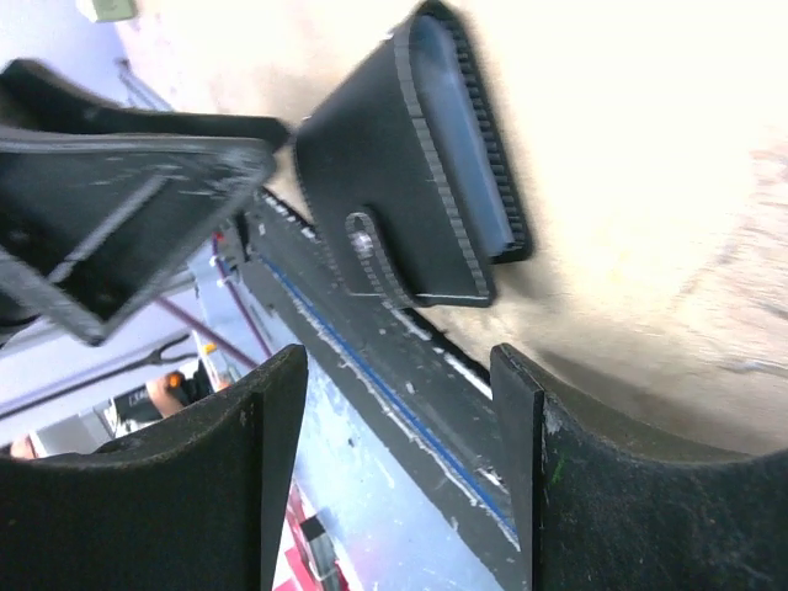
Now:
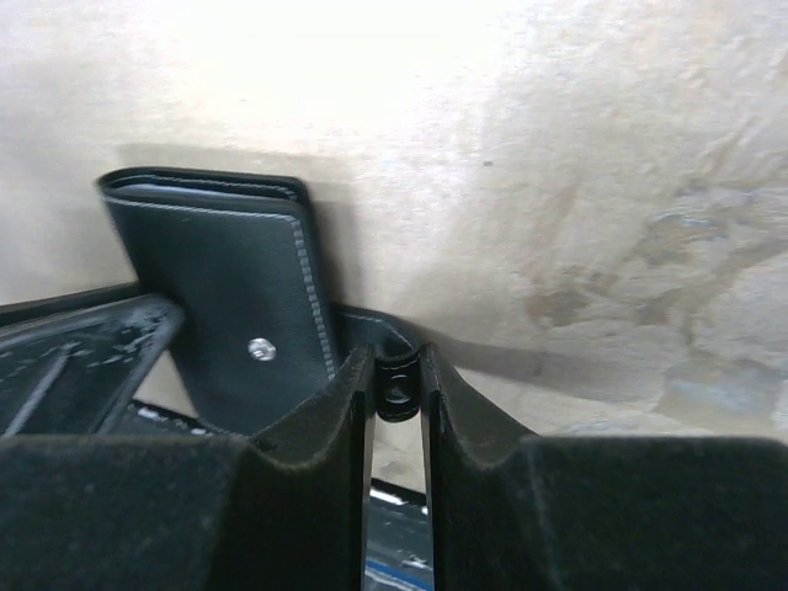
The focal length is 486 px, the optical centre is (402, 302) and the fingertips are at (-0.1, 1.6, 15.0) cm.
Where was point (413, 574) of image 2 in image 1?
[483, 486]
